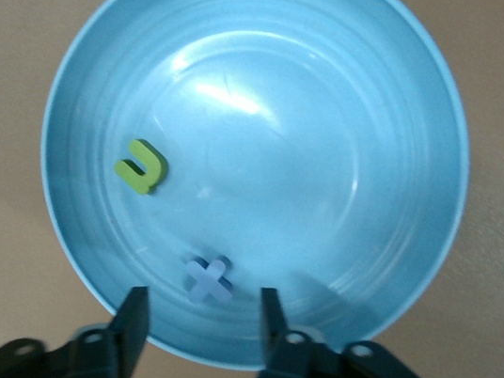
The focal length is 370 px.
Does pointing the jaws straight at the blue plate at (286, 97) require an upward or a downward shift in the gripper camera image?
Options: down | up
up
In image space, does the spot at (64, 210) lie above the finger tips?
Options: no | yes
yes
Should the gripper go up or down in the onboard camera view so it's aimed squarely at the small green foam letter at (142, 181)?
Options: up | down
up
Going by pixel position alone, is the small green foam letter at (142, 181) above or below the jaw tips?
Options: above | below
above
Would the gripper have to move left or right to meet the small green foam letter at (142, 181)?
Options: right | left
left
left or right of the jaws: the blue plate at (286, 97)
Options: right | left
right
